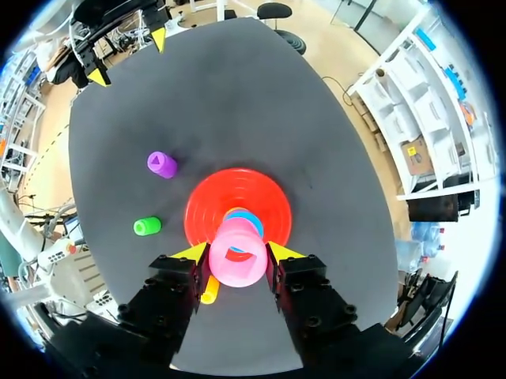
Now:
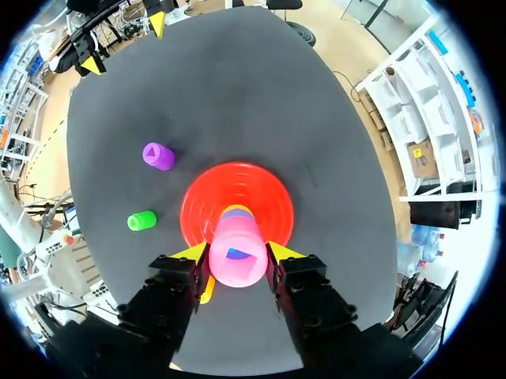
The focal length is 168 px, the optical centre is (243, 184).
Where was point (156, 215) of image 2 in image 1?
[161, 220]
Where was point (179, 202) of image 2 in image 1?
[182, 208]
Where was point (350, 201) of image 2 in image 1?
[345, 201]
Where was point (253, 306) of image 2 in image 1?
[257, 307]
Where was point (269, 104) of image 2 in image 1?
[264, 113]
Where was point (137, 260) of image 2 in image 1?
[141, 264]
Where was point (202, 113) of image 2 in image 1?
[202, 123]
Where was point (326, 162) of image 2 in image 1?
[319, 165]
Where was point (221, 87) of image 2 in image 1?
[219, 97]
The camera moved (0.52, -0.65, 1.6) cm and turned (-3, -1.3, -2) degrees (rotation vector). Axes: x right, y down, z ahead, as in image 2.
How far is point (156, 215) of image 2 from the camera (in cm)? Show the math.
In image 1: (161, 220)
Lens distortion: too large to triangulate
Depth by eye ≈ 24.8 cm
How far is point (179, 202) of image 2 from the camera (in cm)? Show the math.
In image 1: (182, 208)
Lens distortion: small
Corrected for the turn = (182, 208) rotated by (3, 1.3, 2) degrees = (186, 197)
Shift in x = 186 − 179 = 7 px, too small to triangulate
Depth by eye ≈ 25.0 cm
